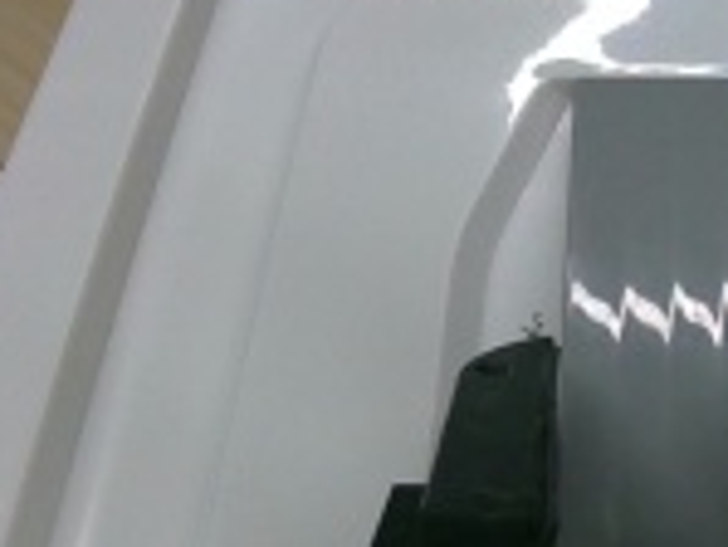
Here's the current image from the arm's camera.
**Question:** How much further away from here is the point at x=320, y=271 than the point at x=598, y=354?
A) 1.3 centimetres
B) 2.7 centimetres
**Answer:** B) 2.7 centimetres

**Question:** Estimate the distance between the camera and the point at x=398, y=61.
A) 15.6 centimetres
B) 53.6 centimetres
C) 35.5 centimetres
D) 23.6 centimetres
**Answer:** A) 15.6 centimetres

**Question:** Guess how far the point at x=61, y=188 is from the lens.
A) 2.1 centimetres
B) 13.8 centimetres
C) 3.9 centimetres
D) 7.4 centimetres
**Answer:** B) 13.8 centimetres

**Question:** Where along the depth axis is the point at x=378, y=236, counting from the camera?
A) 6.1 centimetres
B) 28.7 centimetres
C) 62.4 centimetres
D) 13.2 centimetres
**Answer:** D) 13.2 centimetres

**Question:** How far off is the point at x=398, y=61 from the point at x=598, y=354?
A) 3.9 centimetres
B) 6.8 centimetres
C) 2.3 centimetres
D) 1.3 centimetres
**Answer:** B) 6.8 centimetres

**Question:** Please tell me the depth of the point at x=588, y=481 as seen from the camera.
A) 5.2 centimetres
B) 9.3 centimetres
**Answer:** B) 9.3 centimetres

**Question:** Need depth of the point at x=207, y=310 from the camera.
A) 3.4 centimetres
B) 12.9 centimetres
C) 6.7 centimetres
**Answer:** B) 12.9 centimetres

